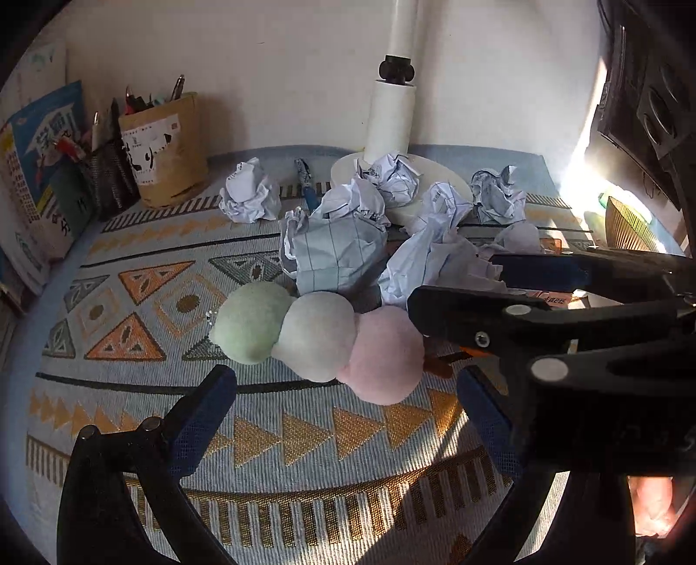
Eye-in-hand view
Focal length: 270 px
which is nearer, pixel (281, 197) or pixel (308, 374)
Pixel (308, 374).

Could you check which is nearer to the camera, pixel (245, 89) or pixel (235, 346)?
Pixel (235, 346).

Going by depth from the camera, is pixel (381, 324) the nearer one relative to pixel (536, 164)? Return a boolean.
True

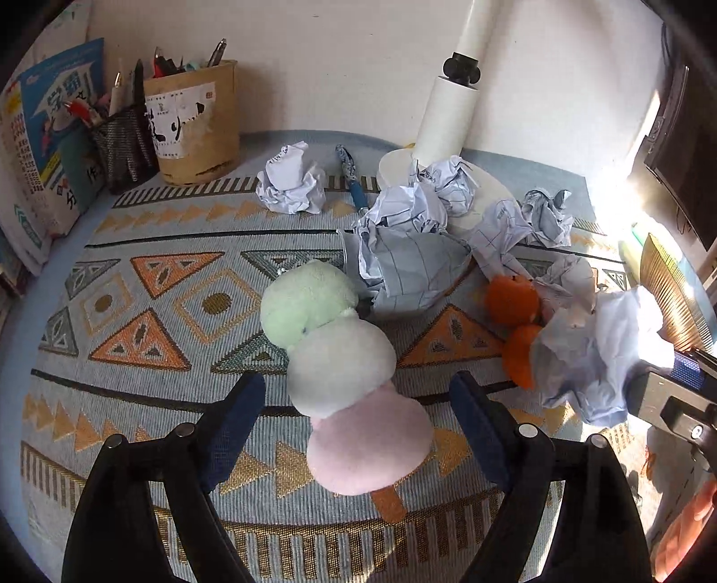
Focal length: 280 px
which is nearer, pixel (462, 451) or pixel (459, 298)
Pixel (462, 451).

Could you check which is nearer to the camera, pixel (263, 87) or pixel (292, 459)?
Pixel (292, 459).

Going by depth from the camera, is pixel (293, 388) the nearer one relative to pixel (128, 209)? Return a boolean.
True

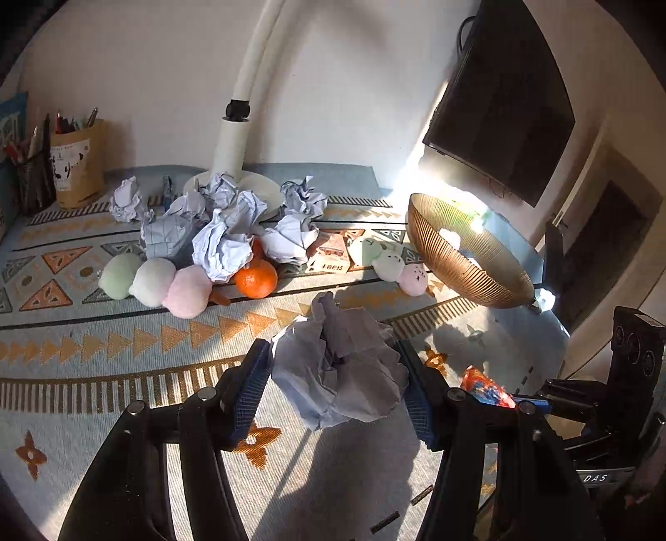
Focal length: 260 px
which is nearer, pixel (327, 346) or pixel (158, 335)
Pixel (327, 346).

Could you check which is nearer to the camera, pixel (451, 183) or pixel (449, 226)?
Pixel (449, 226).

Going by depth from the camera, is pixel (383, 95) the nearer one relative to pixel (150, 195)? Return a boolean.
False

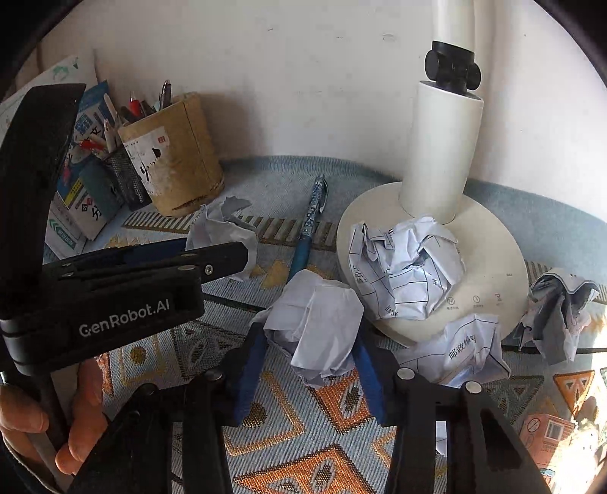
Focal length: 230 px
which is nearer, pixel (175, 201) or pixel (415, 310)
Pixel (415, 310).

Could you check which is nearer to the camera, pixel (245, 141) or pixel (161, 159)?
Pixel (161, 159).

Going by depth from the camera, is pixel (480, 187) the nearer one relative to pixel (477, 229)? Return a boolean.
False

